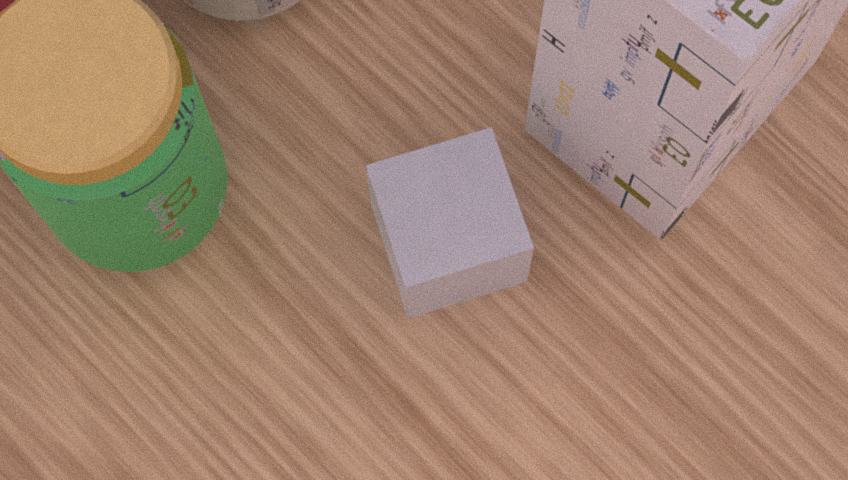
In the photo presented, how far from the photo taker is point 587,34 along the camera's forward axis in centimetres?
49.8

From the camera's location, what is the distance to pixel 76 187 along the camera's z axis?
508 mm

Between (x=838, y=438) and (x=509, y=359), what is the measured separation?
0.119 meters

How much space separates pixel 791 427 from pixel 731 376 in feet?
0.089

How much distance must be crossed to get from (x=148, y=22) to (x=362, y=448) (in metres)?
0.171

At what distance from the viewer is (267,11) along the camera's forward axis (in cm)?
61.6

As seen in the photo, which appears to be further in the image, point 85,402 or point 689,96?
point 85,402

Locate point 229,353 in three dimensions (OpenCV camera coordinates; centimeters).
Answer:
(-6.9, 4.1, 59.1)

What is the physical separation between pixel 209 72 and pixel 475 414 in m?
0.163

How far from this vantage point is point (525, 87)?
618 millimetres

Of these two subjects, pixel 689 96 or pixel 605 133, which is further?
pixel 605 133

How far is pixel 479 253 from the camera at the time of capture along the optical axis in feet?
1.817

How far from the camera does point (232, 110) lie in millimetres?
617

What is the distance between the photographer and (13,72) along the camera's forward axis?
501 mm

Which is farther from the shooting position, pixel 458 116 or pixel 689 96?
pixel 458 116

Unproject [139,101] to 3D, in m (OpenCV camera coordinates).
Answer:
(-0.086, -0.042, 0.498)

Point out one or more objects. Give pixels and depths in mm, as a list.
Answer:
- block (450, 222): 557 mm

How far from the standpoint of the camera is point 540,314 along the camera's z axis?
59.4 cm
